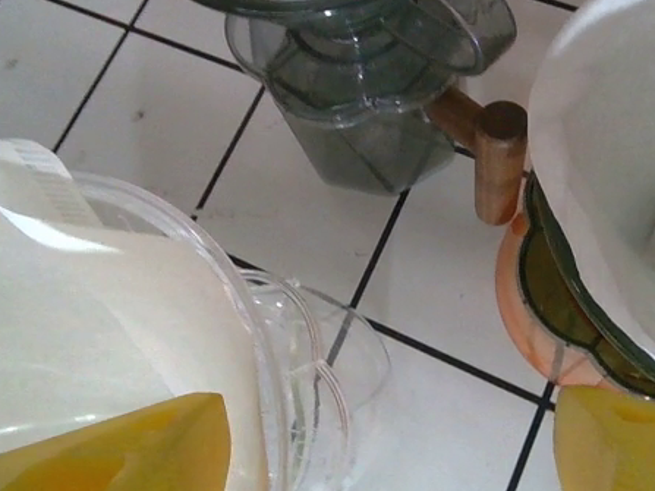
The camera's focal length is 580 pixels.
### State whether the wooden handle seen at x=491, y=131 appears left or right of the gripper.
Right

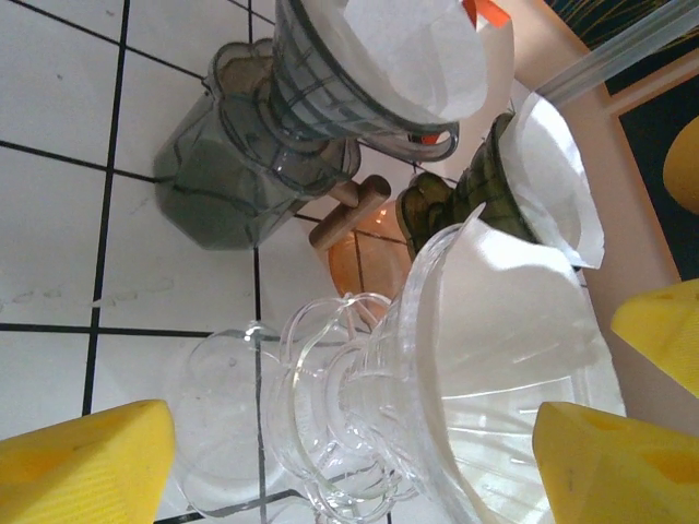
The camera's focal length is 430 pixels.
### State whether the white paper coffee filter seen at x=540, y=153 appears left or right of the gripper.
Right

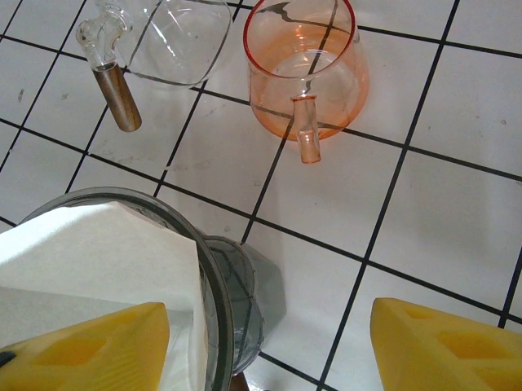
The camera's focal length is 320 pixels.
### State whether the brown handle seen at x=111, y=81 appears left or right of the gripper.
Left

